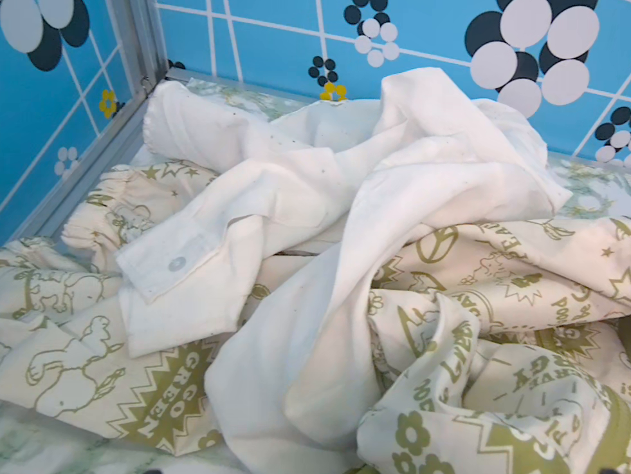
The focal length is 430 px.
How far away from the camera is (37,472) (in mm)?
287

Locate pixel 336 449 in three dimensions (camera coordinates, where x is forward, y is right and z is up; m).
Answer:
(0.264, 0.015, -0.122)

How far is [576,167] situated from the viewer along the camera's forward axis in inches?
19.99

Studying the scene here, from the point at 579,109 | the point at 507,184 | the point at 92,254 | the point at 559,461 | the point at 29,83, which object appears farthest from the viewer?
the point at 579,109

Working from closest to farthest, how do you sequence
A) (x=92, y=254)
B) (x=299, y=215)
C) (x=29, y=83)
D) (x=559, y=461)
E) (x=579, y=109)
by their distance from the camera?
1. (x=559, y=461)
2. (x=299, y=215)
3. (x=92, y=254)
4. (x=29, y=83)
5. (x=579, y=109)

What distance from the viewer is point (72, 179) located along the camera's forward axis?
50.1cm

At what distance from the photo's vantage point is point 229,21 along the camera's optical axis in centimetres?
54.5

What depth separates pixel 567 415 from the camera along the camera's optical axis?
0.170m

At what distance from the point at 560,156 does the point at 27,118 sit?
1.983ft

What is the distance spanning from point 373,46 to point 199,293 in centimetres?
37.2

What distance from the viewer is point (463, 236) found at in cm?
27.9

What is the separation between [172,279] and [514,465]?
0.228 metres

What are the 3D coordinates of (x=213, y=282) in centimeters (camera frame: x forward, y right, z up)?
(29.7, -6.4, -2.8)

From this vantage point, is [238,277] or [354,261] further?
[238,277]

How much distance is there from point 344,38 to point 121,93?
28.5cm

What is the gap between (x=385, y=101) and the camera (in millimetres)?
368

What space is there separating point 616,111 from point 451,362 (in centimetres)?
49.8

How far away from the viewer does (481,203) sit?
0.901 ft

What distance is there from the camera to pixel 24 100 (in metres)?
0.439

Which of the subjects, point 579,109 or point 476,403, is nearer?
point 476,403

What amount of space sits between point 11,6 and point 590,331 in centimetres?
54.2

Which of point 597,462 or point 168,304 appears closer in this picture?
point 597,462

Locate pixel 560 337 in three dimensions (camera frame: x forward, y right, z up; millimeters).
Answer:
(314, 194, -74)
